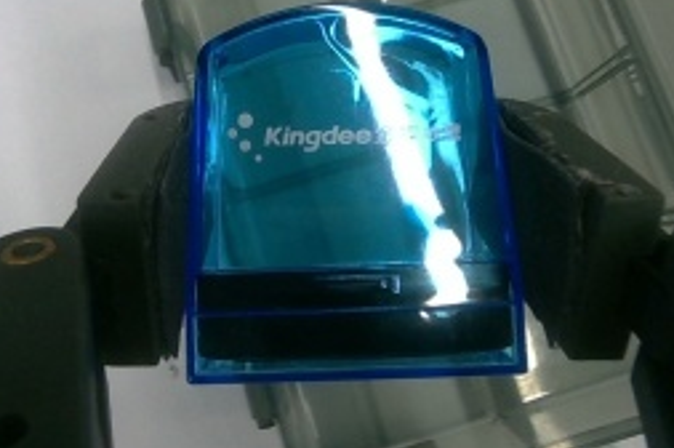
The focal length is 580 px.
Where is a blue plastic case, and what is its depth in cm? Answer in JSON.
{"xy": [352, 273], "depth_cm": 8.5}
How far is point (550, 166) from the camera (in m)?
0.08
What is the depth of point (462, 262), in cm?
8.6
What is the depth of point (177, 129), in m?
0.09
